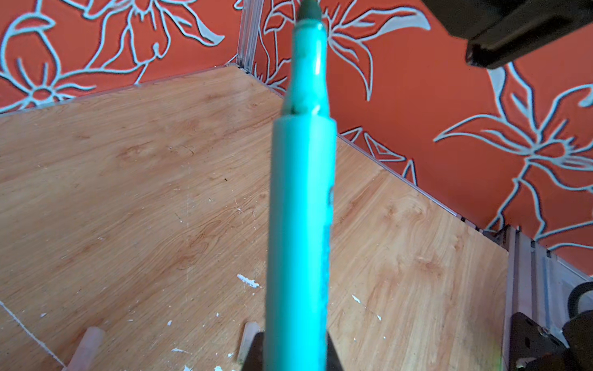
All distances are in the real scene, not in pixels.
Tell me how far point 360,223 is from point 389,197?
0.329 ft

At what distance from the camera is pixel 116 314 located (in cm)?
26.0

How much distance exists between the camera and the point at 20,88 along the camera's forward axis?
1.339 ft

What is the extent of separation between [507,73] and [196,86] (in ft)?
1.91

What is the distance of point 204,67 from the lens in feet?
2.21

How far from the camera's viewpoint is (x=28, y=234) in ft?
0.93

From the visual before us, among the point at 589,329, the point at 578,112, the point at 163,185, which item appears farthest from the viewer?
the point at 578,112

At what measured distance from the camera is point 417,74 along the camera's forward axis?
0.55m

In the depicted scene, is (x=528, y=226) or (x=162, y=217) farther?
(x=528, y=226)

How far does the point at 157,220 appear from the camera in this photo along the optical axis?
341 millimetres

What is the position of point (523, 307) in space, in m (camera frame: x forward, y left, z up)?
(0.430, -0.348, -0.176)

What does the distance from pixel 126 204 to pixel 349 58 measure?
0.52 metres

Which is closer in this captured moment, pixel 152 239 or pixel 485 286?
pixel 152 239

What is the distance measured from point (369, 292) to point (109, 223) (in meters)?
0.34

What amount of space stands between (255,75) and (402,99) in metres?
0.41

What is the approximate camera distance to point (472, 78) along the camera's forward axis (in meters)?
0.51

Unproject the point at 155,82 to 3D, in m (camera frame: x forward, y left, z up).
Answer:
(0.576, 0.303, 0.206)

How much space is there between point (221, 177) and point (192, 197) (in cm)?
6.0

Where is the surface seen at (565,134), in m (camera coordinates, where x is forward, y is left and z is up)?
(0.470, -0.443, 0.078)

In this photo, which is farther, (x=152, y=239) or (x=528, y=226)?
(x=528, y=226)

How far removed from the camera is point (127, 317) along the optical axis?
261 millimetres

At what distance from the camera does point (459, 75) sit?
51.6cm

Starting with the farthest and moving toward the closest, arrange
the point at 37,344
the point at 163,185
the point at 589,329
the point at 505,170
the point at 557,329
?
the point at 505,170, the point at 557,329, the point at 163,185, the point at 589,329, the point at 37,344
